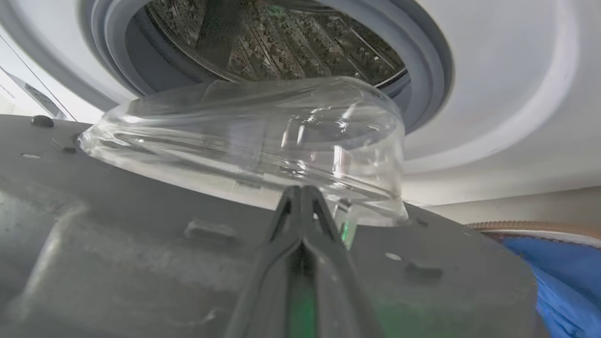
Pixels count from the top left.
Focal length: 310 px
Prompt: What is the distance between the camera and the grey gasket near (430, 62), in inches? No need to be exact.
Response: 9 in

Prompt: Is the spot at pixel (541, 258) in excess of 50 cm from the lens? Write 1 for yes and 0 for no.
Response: 0

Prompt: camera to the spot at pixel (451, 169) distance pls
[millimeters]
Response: 401 mm

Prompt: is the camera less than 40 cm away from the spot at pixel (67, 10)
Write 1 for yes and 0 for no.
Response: 1

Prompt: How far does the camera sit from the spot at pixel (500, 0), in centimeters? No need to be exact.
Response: 17 cm

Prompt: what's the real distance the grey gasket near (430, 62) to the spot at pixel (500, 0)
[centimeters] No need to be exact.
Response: 7 cm

